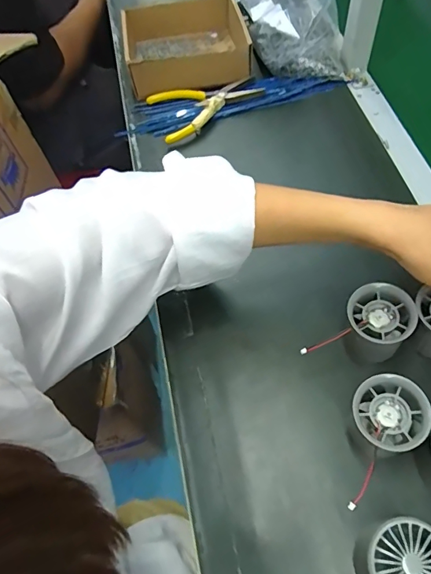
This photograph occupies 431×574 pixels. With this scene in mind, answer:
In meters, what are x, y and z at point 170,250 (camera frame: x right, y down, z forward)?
(-0.032, -0.028, 0.333)

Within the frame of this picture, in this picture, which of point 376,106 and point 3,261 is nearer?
point 3,261

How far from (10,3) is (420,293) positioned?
1.15 meters

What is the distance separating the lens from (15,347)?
25.8 centimetres

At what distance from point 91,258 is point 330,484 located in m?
0.25

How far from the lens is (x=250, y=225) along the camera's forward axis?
1.049 ft

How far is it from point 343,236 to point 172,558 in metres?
0.36

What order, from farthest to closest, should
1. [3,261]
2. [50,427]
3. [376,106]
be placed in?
[376,106], [50,427], [3,261]

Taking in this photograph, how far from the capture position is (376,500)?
331 millimetres

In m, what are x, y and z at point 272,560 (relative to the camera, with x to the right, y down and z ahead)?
(0.043, 0.202, 0.314)

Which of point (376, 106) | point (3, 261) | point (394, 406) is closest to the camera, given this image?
point (3, 261)

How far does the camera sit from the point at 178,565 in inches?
16.90

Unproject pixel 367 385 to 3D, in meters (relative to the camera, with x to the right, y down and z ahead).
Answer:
(0.117, 0.076, 0.323)

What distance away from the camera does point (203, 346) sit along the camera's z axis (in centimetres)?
41.4

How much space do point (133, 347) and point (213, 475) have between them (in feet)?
1.67

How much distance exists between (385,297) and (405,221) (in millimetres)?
86

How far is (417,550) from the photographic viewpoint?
263mm

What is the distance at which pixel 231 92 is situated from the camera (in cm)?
58.0

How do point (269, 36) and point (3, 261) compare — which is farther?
point (269, 36)

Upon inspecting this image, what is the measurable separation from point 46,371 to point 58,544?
132 millimetres

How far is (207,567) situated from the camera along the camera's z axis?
31.6cm

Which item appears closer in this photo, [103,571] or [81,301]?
[103,571]

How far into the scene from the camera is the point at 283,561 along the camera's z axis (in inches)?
12.31
